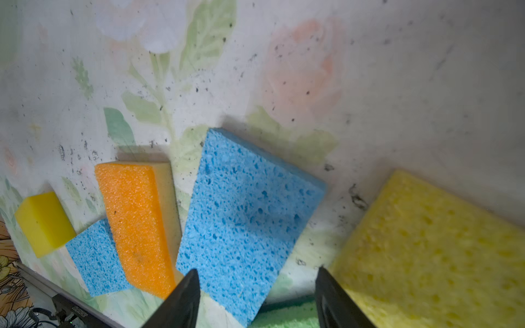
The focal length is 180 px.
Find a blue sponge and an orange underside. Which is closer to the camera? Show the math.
Blue sponge: pixel (256, 199), depth ≈ 10.7 cm
Orange underside: pixel (126, 182), depth ≈ 14.5 cm
Depths: 10.7 < 14.5
Closer to the camera: blue sponge
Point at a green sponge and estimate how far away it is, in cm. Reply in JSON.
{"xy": [299, 316], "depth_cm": 11.3}
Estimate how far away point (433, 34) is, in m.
0.072
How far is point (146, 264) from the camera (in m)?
0.163
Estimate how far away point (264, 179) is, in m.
0.102
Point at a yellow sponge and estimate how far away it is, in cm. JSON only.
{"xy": [429, 265], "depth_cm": 7.7}
